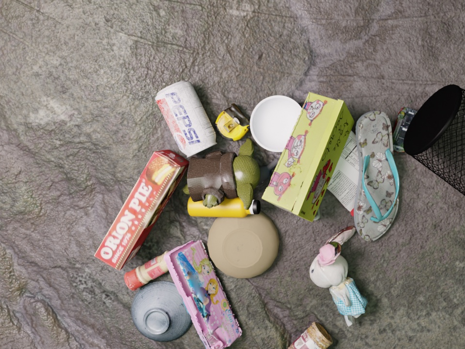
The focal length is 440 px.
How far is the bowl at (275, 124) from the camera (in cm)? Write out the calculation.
Edges: (286, 96), (261, 147)
True span ≈ 11.4 cm
Span in the image = √((286 - 261)² + (147 - 96)²) = 57 px
Distance from the camera = focal length × true span / span in the image = 440 × 11.4 / 57 = 88.0 cm
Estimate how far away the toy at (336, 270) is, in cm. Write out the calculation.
Edges: (336, 234), (350, 326)
True span ≈ 19.2 cm
Span in the image = √((350 - 336)² + (326 - 234)²) = 93 px
Distance from the camera = focal length × true span / span in the image = 440 × 19.2 / 93 = 90.8 cm
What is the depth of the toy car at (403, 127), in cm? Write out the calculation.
Edges: (409, 107), (395, 151)
True span ≈ 9.2 cm
Span in the image = √((409 - 395)² + (151 - 107)²) = 46 px
Distance from the camera = focal length × true span / span in the image = 440 × 9.2 / 46 = 88.0 cm
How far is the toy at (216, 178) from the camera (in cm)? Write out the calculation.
Edges: (187, 174), (260, 173)
True span ≈ 14.2 cm
Span in the image = √((260 - 187)² + (174 - 173)²) = 73 px
Distance from the camera = focal length × true span / span in the image = 440 × 14.2 / 73 = 85.6 cm
